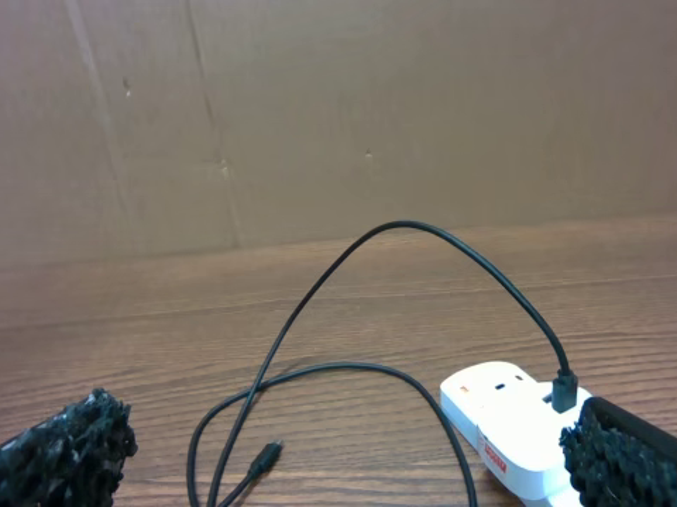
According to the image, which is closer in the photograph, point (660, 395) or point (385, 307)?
point (660, 395)

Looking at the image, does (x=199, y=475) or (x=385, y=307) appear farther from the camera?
(x=385, y=307)

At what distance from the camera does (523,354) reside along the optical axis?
14.93 inches

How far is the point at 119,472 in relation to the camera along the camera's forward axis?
0.094 m

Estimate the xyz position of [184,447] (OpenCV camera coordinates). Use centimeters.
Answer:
(-11.1, 14.0, 33.4)

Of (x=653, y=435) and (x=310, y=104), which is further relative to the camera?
(x=310, y=104)

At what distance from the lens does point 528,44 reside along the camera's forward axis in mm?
532

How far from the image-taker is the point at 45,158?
0.620 meters

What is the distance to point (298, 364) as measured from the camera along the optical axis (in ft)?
1.327

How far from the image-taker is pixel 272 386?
0.382 m

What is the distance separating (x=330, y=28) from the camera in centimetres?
53.7

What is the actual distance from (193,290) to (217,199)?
0.142 metres

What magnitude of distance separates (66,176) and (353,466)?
55.6cm

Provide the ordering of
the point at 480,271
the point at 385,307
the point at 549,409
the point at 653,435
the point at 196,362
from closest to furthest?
the point at 653,435 → the point at 549,409 → the point at 196,362 → the point at 385,307 → the point at 480,271

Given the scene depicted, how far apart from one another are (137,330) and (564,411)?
1.354ft

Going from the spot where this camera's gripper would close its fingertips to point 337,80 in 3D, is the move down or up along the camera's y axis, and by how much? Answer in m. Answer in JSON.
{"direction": "up", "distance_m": 0.247}

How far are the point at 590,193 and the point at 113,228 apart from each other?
26.08 inches

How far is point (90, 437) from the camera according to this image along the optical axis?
0.271 feet

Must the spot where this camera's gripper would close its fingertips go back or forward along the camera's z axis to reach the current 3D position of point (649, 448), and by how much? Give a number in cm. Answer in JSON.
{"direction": "back", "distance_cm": 2.4}

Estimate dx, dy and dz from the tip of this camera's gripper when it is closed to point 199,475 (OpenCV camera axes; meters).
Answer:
(-0.096, 0.115, 0.215)

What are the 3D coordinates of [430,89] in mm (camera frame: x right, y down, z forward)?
(114, -203, 558)

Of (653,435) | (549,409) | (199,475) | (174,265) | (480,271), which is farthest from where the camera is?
(174,265)

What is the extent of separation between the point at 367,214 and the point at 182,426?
1.214 feet

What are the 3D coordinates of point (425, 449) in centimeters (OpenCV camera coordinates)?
(5.8, 13.2, 30.5)

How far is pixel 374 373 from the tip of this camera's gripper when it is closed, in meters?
0.294

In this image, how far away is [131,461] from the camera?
12.91 inches

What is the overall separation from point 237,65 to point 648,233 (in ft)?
1.804
